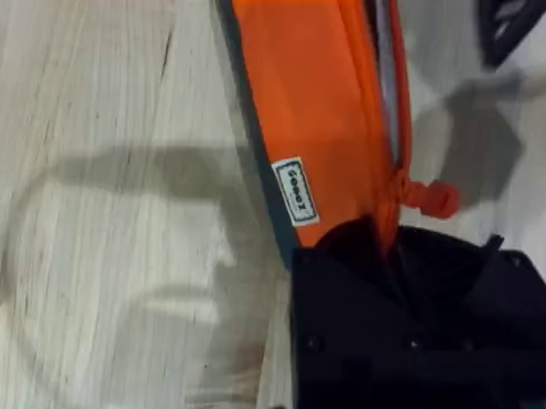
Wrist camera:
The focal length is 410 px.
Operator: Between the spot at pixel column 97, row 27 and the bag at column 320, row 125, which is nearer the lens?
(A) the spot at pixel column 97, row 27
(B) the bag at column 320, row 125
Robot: B
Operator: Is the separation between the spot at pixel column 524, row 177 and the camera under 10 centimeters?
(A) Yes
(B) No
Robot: B
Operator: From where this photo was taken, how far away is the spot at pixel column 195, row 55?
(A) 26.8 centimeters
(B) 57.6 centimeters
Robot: A
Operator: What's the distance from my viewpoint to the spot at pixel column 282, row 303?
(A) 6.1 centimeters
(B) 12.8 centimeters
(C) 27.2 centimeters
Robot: C
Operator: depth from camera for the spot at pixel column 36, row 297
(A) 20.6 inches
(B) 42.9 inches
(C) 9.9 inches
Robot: C
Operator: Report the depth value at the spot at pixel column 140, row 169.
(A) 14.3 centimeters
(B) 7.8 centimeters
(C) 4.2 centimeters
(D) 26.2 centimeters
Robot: D
